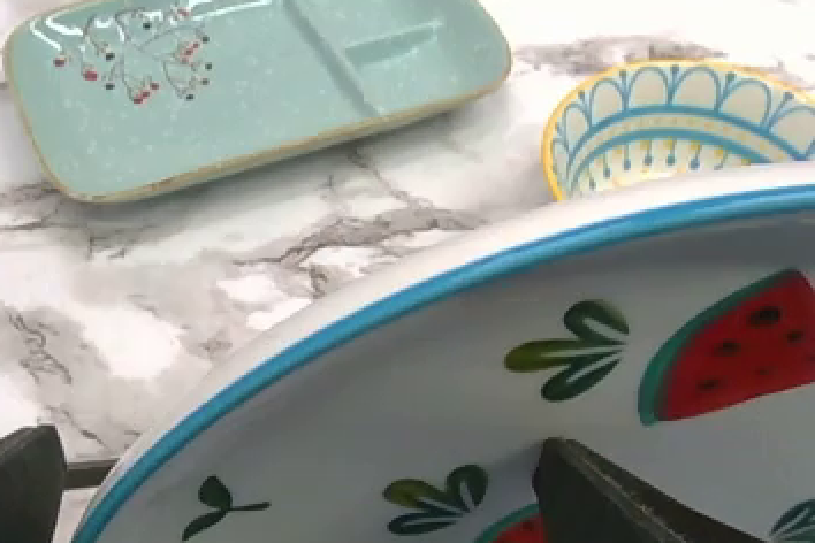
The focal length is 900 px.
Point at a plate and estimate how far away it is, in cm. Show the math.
Pixel: (162, 86)
Opposite edges: (24, 122), (480, 4)
Size in pixels = √((480 − 24)² + (122 − 4)²) = 471 px
Actual size ≈ 22.1 cm
Distance = focal length × actual size ÷ size in pixels = 900 × 22.1 ÷ 471 = 42.2 cm
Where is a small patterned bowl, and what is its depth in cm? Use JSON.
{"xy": [657, 118], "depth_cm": 36.9}
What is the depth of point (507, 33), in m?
0.462
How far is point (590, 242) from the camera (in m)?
0.100
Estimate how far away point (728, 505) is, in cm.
16.3
